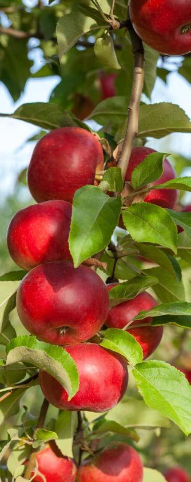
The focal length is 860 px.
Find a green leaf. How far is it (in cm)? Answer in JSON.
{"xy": [92, 222], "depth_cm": 66.2}
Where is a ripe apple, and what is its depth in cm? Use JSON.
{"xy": [62, 302], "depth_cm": 70.8}
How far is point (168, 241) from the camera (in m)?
0.689
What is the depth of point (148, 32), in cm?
78.9
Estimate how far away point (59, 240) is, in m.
0.743
